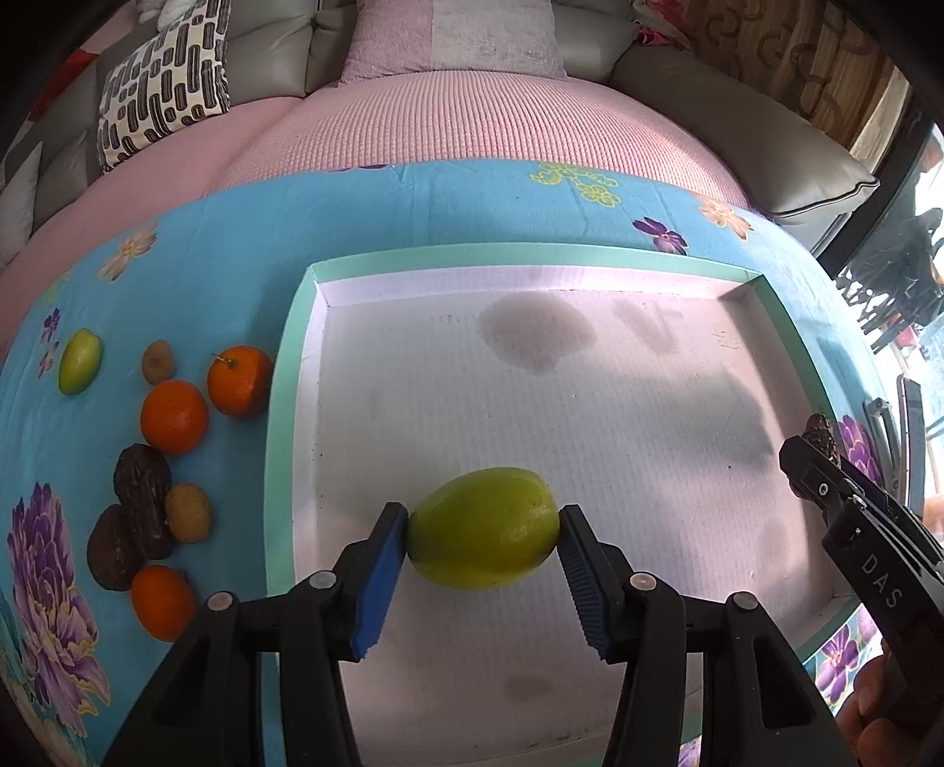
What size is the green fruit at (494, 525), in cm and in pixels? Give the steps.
Real span ≈ 4.9 cm
Endpoints: (408, 554), (556, 505)
Span in the image = √((556 − 408)² + (554 − 505)²) = 156 px
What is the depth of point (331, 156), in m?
0.28
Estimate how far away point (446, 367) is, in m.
0.17
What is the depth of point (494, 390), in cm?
16.5
